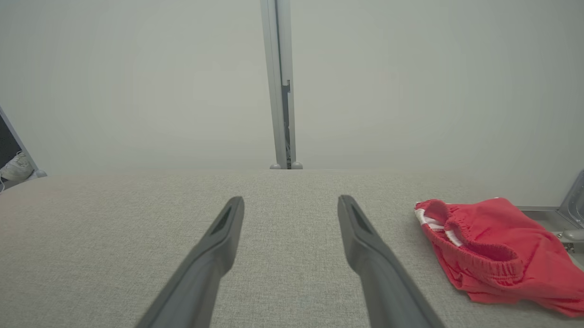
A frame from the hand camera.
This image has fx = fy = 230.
**Question:** Guess how far the shorts near (495, 251) is from the lens.
[A] 21.2 cm
[B] 32.2 cm
[C] 48.7 cm
**Answer:** A

**Question:** I want to know how far the shorts near (495, 251) is from pixel (536, 272).
[A] 3.3 cm
[B] 7.0 cm
**Answer:** A

**Question:** depth from camera for pixel (459, 132)
[A] 126.7 cm
[B] 71.5 cm
**Answer:** B

**Question:** Estimate depth: pixel (323, 66).
[A] 67.2 cm
[B] 10.7 cm
[C] 19.7 cm
[D] 36.4 cm
**Answer:** A

**Question:** Say which is more distant from the camera: pixel (536, 272) or pixel (312, 46).
[A] pixel (312, 46)
[B] pixel (536, 272)
**Answer:** A

**Question:** Tell me how far into the scene pixel (272, 278) sits, measured from the camera.
[A] 23.9 cm
[B] 16.4 cm
**Answer:** A

**Question:** Estimate the distance between the camera and pixel (57, 73).
[A] 71.8 cm
[B] 47.9 cm
**Answer:** A

**Question:** what is distance of pixel (209, 28) to the camera
[A] 33.2 cm
[B] 64.5 cm
**Answer:** B

